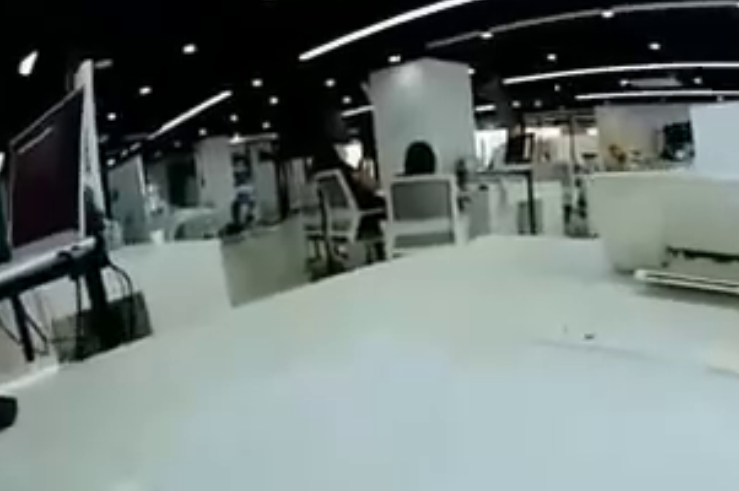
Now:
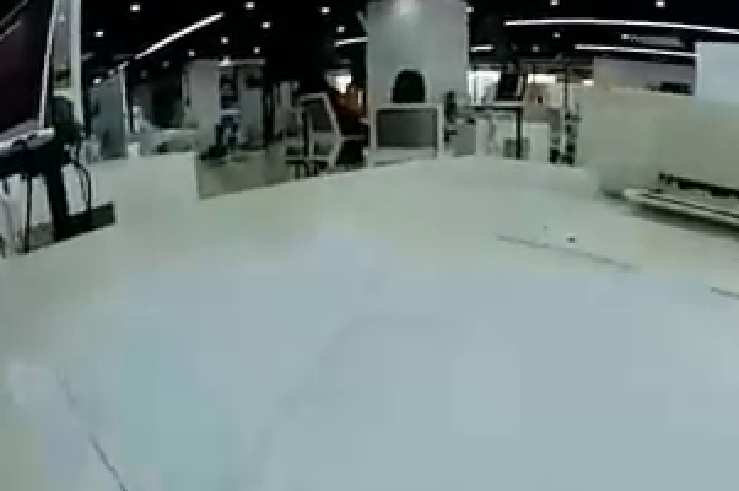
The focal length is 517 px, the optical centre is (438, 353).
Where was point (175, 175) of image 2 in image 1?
[204, 265]
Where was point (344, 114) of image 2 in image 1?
[359, 189]
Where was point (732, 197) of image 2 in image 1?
[735, 262]
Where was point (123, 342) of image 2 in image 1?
[213, 464]
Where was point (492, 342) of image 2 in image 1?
[528, 450]
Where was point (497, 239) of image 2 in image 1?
[523, 339]
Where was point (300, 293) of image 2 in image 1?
[360, 410]
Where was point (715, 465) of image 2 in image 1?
out of view
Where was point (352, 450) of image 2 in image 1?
out of view
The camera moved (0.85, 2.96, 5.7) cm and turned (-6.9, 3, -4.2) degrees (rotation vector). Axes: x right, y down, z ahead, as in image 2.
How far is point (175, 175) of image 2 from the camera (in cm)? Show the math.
In image 1: (204, 265)
Lens distortion: too large to triangulate
Depth ≈ 182.8 cm
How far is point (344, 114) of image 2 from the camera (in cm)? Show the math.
In image 1: (359, 189)
Lens distortion: too large to triangulate
Depth ≈ 332.9 cm
